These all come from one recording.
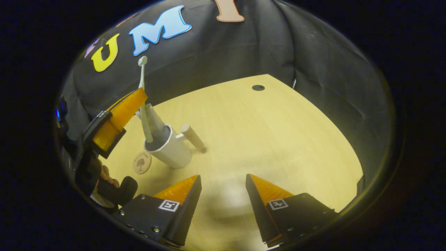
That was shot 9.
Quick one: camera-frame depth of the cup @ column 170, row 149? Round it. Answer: I'd say 19 centimetres.
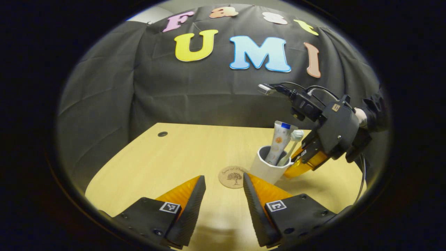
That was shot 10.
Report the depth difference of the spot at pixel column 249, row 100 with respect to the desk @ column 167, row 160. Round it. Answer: I'd say 31 centimetres.
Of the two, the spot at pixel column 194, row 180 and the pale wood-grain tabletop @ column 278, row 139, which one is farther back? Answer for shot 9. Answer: The pale wood-grain tabletop @ column 278, row 139 is further away.
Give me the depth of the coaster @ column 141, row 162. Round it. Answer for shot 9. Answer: Looks like 28 centimetres.
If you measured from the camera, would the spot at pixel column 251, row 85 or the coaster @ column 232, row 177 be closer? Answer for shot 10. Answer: the coaster @ column 232, row 177
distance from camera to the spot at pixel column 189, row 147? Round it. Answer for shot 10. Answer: The depth is 47 centimetres.
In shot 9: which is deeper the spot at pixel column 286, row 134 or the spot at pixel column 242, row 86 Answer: The spot at pixel column 242, row 86 is the more distant one.
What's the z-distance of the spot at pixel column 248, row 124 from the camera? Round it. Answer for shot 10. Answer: The spot at pixel column 248, row 124 sits about 75 centimetres away.
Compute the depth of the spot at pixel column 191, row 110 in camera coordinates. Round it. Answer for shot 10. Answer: About 76 centimetres.
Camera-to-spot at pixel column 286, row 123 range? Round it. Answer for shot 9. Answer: The camera is 27 centimetres from the spot at pixel column 286, row 123.
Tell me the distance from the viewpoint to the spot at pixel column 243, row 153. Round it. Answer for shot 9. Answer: 24 centimetres from the camera.
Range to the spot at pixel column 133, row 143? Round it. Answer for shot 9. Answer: It's about 34 centimetres away.
